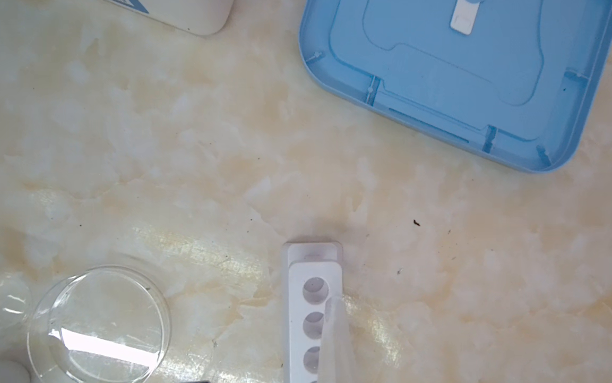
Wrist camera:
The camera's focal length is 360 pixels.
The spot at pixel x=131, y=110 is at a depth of 29 cm.
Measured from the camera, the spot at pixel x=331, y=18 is 29 cm away.
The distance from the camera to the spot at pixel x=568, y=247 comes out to 29 cm.
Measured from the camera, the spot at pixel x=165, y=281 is 28 cm away.
